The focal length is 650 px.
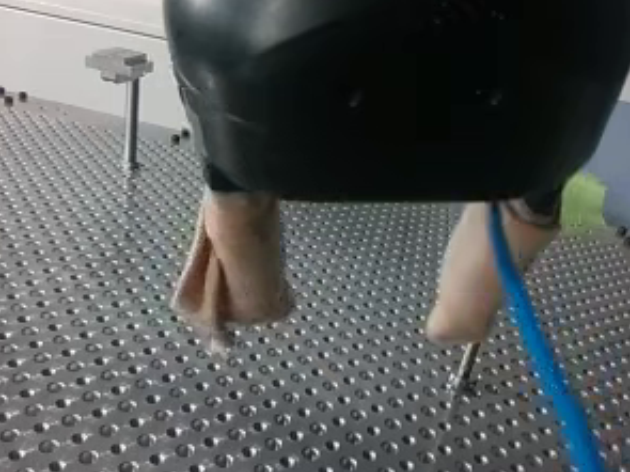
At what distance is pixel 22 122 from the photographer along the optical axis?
0.74 meters

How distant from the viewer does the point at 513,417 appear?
38.6cm

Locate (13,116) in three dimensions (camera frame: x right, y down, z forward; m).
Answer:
(-0.343, -0.136, 0.756)

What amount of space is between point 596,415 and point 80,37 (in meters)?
1.15

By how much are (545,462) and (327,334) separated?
158 millimetres

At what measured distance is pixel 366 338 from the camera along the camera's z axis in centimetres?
44.1

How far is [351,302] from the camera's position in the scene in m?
0.49

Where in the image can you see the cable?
(541, 359)

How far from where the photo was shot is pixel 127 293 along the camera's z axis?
1.463 feet

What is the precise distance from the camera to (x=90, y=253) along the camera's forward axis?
491 mm

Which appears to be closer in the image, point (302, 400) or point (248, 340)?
point (302, 400)

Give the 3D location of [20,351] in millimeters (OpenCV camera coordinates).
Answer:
(-167, 65, 370)

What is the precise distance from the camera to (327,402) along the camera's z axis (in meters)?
0.37

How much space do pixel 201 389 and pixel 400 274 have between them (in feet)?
0.75

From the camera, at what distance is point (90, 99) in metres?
1.27

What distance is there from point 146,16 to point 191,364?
1077 mm

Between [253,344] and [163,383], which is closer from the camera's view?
[163,383]

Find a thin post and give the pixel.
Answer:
[464,370]

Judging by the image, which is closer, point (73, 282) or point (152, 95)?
point (73, 282)
